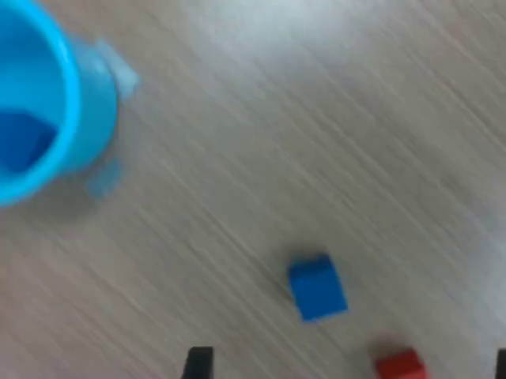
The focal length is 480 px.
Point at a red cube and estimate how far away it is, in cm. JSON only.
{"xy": [398, 365], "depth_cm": 27.0}
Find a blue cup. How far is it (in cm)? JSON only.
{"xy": [47, 110], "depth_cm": 26.9}
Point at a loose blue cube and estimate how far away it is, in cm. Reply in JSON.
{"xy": [315, 287], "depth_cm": 25.4}
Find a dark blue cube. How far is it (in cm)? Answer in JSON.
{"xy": [22, 141], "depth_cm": 24.6}
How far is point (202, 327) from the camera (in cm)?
28.8
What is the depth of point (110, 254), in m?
0.28
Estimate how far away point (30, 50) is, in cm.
26.3
